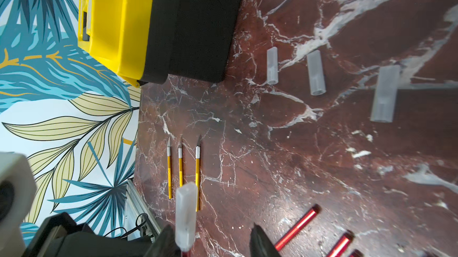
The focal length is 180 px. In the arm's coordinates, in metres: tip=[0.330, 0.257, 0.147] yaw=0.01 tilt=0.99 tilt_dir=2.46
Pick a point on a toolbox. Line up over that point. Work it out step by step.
Toolbox: at (126, 32)
Going straight down, the gripper lands at: (314, 195)
Gap right in the picture ≈ -0.105 m
Gap up in the picture ≈ 0.151 m
Picture right, in the arm's axes = (cos(yaw), sin(yaw)) = (cos(0.01), sin(0.01)) = (1.000, 0.010)
Picture up, in the arm's axes = (-sin(yaw), cos(yaw)) = (-0.010, 1.000)
Move = gap right × picture right + gap up × picture up = -0.105 × (1.000, 0.010) + 0.151 × (-0.010, 1.000) = (-0.107, 0.150) m
Target = tip + move = (0.330, 0.257) + (-0.107, 0.150) = (0.223, 0.407) m
Length of the move = √((-0.107)² + 0.150²) = 0.184 m
Already lined up (within 0.02 m)? 0.184 ≥ 0.02, so no
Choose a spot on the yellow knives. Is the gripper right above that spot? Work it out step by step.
Yellow knives: at (181, 169)
Going straight down, the gripper lands at: (314, 195)
Gap right in the picture ≈ -0.263 m
Gap up in the picture ≈ 0.006 m
Picture right, in the arm's axes = (cos(yaw), sin(yaw)) = (cos(0.01), sin(0.01)) = (1.000, 0.010)
Picture up, in the arm's axes = (-sin(yaw), cos(yaw)) = (-0.010, 1.000)
Move = gap right × picture right + gap up × picture up = -0.263 × (1.000, 0.010) + 0.006 × (-0.010, 1.000) = (-0.263, 0.003) m
Target = tip + move = (0.330, 0.257) + (-0.263, 0.003) = (0.067, 0.260) m
Length of the move = √((-0.263)² + 0.003²) = 0.263 m
Lined up (within 0.02 m)? 0.263 ≥ 0.02, so no
